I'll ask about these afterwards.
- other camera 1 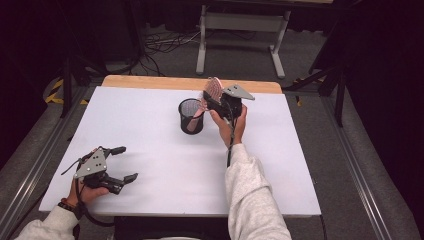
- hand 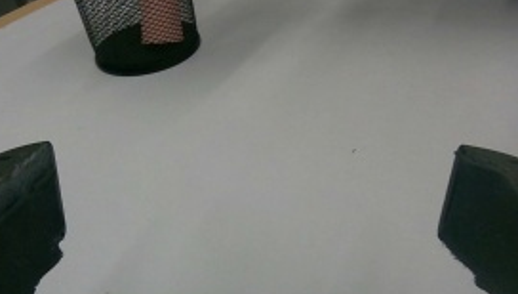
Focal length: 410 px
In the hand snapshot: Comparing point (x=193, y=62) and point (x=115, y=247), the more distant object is point (x=193, y=62).
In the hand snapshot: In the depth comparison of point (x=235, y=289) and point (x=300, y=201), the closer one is point (x=235, y=289).
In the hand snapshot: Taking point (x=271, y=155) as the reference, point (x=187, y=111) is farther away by 3.8 centimeters.
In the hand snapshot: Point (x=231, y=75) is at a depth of 28.6 centimeters.
